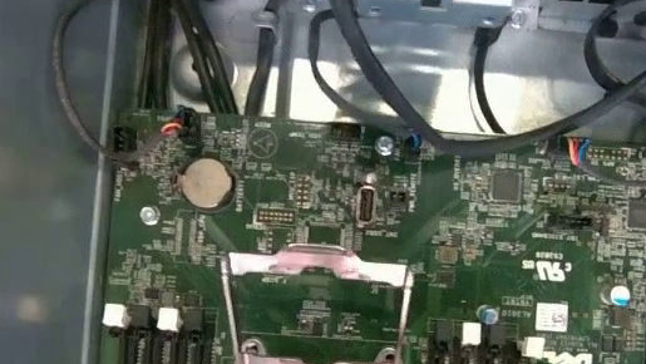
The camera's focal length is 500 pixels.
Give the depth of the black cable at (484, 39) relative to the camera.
Somewhere near 8 inches.
